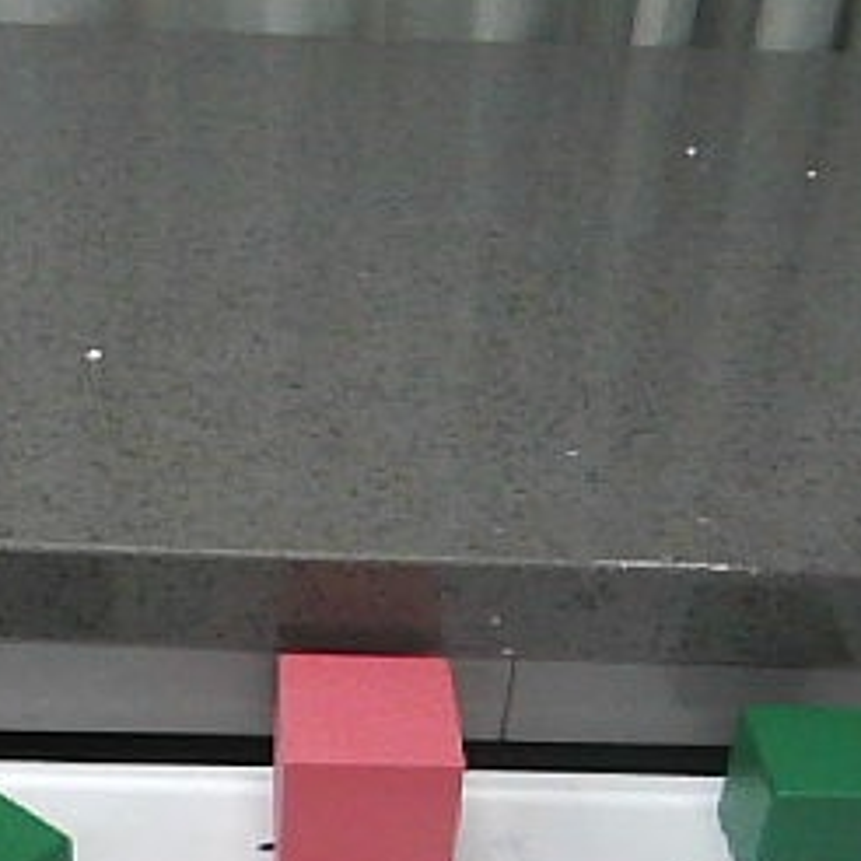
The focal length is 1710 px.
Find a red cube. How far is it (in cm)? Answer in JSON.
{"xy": [365, 719], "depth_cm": 56.4}
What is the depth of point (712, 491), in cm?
62.9
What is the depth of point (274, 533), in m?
0.595
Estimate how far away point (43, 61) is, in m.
1.041
